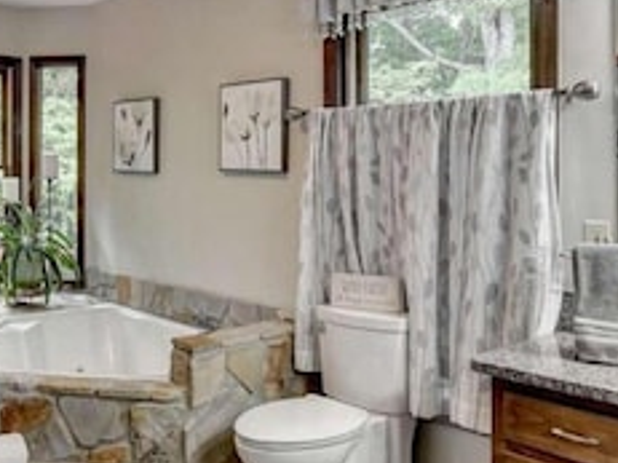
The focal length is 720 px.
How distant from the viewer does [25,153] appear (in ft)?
14.4

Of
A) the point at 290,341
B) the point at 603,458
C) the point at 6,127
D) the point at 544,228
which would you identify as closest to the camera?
the point at 603,458

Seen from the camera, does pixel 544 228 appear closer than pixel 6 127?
Yes

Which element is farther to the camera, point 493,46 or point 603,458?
point 493,46

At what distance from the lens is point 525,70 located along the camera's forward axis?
2.74 meters

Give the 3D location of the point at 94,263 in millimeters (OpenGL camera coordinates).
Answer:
(-1392, -209, -4477)

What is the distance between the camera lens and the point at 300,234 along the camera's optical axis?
322cm

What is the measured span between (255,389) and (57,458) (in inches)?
33.1

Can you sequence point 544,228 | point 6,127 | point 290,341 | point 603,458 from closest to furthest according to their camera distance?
1. point 603,458
2. point 544,228
3. point 290,341
4. point 6,127

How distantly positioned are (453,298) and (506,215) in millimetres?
350

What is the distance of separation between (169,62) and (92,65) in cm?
77

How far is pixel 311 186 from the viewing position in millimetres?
3197

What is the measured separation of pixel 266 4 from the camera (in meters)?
3.49

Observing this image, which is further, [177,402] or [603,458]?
[177,402]

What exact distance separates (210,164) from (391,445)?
5.48ft

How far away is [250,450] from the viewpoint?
2.54 meters

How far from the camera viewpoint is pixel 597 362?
2.24 m

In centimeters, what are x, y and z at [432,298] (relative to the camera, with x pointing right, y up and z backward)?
(40, -24, -284)

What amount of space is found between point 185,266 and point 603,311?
2.19m

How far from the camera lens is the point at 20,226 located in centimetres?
398

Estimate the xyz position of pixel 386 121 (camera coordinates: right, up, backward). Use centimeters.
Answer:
(27, 44, -298)

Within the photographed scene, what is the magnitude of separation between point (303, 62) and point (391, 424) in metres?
1.58

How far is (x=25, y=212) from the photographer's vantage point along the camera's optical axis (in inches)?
156
